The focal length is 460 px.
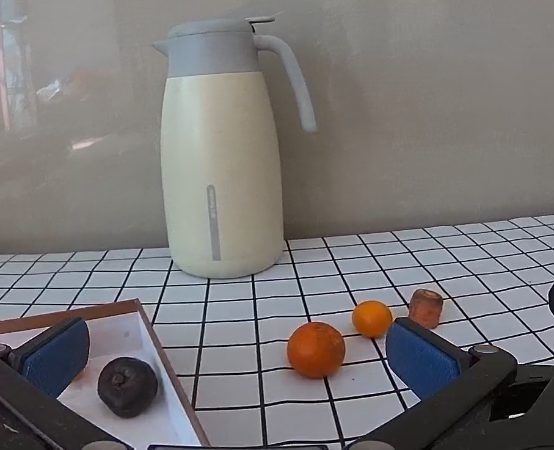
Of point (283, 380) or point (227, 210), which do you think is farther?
point (227, 210)

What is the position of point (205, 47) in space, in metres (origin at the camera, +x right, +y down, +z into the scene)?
(-0.069, -0.177, 0.428)

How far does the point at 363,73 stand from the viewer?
0.571 metres

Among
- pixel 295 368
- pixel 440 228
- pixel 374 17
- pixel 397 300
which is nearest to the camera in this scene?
pixel 295 368

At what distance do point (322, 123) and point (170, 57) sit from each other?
0.726 feet

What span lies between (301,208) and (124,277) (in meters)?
0.250

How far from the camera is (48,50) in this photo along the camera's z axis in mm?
530

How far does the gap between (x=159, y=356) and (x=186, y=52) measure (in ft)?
0.994

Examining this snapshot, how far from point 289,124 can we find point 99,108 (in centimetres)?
25.2

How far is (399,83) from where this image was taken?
1.895ft

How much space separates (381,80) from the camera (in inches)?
22.63

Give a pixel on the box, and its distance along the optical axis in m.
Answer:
(171, 375), 0.261 m

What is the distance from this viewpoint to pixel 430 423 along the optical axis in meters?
0.071

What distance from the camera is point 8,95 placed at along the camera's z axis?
0.542 meters

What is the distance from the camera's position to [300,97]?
0.467 metres

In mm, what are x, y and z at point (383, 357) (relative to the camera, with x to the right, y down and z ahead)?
(84, 103, 341)

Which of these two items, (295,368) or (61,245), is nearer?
(295,368)

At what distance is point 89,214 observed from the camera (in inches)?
23.52
